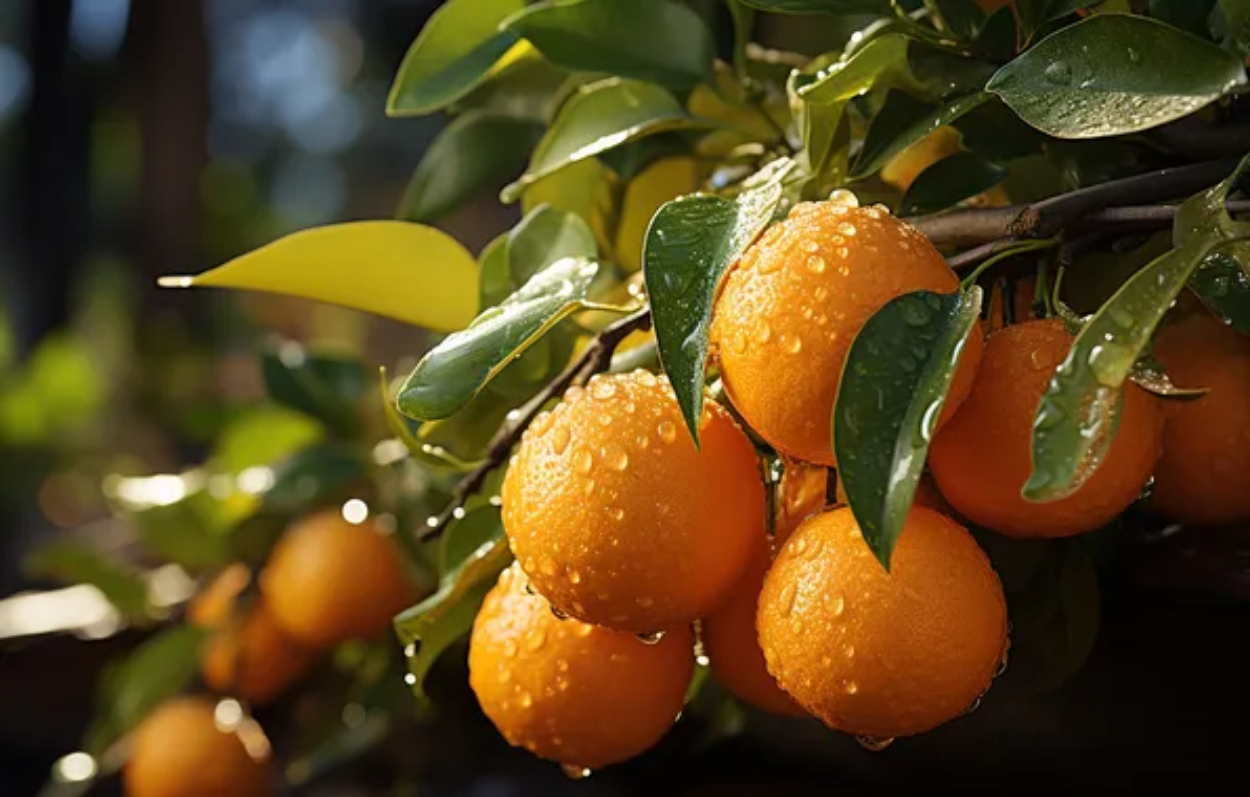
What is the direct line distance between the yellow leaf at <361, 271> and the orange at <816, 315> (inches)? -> 7 inches
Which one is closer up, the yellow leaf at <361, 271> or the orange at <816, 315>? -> the orange
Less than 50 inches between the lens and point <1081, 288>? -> yes
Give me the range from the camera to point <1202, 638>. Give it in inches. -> 21 inches
